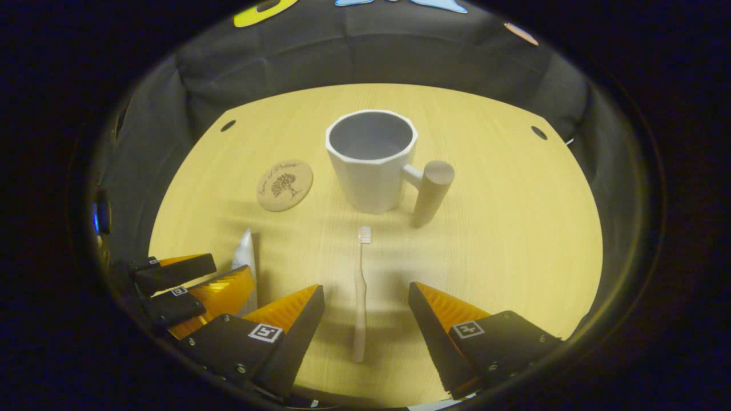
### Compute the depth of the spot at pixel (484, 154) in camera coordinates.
25.5 centimeters.

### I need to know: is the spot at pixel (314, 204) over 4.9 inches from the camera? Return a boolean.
True

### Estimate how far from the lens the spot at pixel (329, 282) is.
19.2 centimeters.

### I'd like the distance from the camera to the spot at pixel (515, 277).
16.7 centimeters.

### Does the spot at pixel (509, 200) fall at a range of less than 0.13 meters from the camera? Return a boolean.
False

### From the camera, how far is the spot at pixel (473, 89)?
36.3 centimeters.

